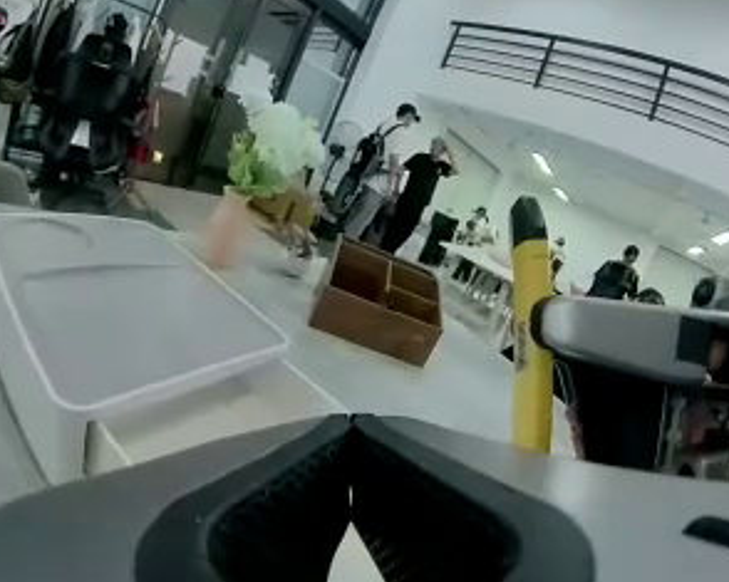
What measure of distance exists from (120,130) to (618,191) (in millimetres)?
6018

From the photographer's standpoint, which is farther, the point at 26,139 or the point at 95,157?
the point at 26,139

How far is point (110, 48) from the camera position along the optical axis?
4.986ft

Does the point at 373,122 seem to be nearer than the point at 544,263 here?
No

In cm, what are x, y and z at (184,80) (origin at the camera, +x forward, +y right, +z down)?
(300.8, -173.9, -200.2)

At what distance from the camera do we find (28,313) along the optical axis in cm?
20.1

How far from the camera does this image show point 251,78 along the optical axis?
11.411ft

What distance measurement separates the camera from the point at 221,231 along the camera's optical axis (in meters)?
0.569

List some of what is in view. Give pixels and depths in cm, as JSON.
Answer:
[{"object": "white box", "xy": [107, 313], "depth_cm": 24.8}, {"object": "knife", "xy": [531, 350], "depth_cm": 17.7}]

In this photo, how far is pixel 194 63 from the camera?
2977 mm

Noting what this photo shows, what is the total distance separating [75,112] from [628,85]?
5458 mm

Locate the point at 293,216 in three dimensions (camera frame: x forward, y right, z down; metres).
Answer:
(3.808, -0.740, -0.771)

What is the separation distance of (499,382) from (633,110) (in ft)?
15.416

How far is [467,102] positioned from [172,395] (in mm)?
5501

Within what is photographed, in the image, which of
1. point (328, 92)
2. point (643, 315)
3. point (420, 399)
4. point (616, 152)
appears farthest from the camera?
point (328, 92)

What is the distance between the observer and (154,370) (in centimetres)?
22.6

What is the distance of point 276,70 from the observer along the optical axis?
3.646 m

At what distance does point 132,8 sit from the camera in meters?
2.198
